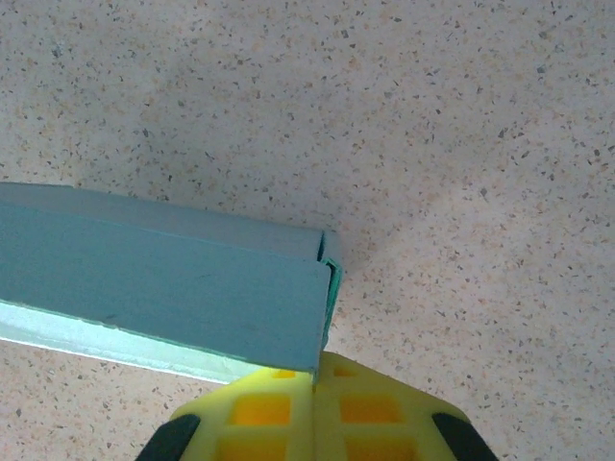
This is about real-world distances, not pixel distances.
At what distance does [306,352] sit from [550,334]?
17.8 centimetres

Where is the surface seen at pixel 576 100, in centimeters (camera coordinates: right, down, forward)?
(13.6, -6.9, 19.0)

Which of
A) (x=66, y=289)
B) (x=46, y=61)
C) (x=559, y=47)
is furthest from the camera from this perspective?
(x=46, y=61)

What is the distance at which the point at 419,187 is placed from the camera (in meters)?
0.201

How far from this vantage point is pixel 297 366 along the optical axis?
0.246 ft

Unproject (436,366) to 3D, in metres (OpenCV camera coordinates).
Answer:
(0.070, 0.072, 0.205)

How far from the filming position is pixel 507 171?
196mm

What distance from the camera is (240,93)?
20.8 centimetres

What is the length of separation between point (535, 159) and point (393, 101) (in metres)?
0.080

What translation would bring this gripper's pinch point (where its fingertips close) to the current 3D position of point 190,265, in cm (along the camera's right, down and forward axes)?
(-3.3, -2.6, 0.6)

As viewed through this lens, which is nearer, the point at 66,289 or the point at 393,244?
the point at 66,289

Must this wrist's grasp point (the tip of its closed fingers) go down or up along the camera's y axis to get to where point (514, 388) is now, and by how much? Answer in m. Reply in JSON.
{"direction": "down", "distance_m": 0.049}

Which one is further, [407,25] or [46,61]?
[46,61]

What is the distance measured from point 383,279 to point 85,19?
226mm

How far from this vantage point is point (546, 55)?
19.0cm

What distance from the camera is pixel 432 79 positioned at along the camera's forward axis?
0.646 feet

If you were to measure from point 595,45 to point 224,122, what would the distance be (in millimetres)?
195

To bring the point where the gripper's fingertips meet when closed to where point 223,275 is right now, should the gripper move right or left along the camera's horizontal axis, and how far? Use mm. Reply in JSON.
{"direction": "left", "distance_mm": 23}

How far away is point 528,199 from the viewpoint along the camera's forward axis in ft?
0.640

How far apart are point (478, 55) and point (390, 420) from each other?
0.634 ft

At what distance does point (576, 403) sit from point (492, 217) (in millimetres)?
109

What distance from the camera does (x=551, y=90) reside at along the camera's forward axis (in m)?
0.191

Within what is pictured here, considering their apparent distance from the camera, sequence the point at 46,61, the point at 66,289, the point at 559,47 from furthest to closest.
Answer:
1. the point at 46,61
2. the point at 559,47
3. the point at 66,289

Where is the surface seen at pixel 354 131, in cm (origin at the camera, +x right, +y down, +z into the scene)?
(2.4, -5.6, 20.3)

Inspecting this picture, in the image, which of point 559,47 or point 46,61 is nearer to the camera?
point 559,47

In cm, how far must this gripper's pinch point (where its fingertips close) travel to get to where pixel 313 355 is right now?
1.9

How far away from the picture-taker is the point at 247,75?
0.679 ft
